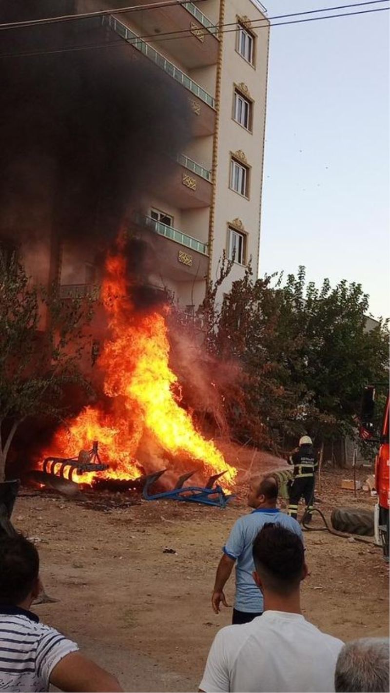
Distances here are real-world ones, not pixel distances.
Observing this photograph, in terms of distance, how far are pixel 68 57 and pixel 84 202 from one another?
3.40 meters

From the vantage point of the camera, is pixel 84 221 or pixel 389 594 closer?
pixel 389 594

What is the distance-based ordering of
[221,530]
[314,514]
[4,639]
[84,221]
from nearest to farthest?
1. [4,639]
2. [221,530]
3. [314,514]
4. [84,221]

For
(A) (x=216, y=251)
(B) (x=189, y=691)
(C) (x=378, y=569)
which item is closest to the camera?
(B) (x=189, y=691)

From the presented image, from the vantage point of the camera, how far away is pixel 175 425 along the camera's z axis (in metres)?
15.9

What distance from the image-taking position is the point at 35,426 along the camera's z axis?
16.1 meters

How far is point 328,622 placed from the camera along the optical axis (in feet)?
20.6

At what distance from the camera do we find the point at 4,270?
12969 mm

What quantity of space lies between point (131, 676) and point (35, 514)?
6.97 m

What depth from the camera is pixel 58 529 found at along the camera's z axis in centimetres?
1021

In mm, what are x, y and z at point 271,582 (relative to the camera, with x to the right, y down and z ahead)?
(267, 819, 2277)

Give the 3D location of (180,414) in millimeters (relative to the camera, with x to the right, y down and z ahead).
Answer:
(-354, 1685, 16125)

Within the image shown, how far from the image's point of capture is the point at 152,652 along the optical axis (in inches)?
203

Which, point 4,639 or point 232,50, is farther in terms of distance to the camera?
point 232,50

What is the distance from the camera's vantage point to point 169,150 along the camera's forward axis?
18.9 m

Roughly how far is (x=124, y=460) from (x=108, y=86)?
9.25 m

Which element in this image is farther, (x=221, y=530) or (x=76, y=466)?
(x=76, y=466)

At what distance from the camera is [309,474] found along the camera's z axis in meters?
11.3

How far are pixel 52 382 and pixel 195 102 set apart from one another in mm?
11609

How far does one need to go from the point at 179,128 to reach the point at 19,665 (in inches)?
736

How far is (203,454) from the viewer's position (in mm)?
15570

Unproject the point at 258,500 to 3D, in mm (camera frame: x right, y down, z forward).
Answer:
(375, 908, 3859)

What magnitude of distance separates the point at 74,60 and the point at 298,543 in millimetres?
15707
